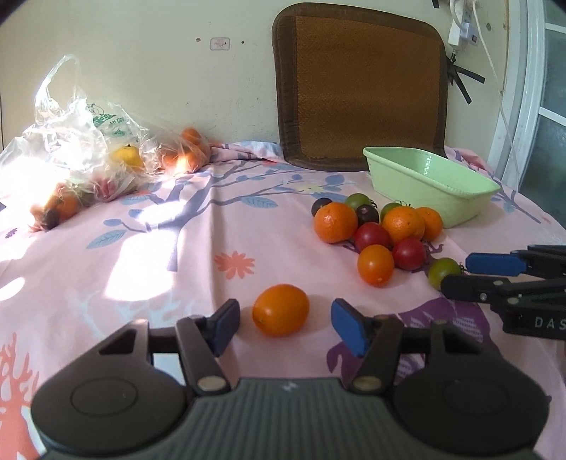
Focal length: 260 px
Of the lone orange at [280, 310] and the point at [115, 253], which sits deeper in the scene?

The more distant is the point at [115, 253].

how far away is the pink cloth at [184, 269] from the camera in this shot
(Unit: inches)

7.3 inches or so.

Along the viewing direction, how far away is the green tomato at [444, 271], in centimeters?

I'd say 17.6 centimeters.

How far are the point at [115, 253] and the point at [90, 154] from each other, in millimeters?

Around 179 millimeters, point to point.

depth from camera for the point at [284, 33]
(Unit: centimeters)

33.4 centimeters or so.

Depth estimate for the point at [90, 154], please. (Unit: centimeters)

Approximately 25.9 centimeters.

